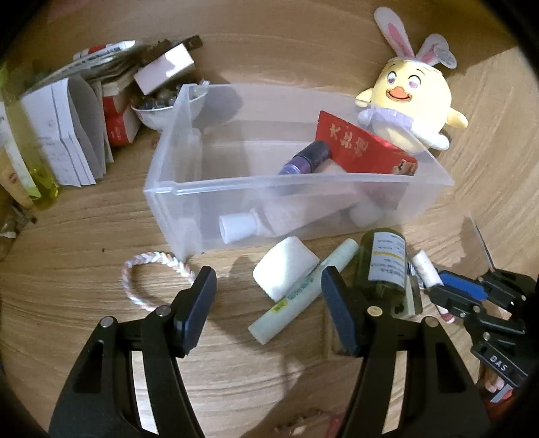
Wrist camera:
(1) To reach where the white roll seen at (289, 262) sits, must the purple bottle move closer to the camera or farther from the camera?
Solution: Closer.
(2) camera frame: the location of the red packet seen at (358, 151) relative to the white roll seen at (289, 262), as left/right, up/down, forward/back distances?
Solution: 0.082 m to the right / 0.096 m up / 0.077 m forward.
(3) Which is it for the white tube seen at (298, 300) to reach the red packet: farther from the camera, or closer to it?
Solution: Farther.
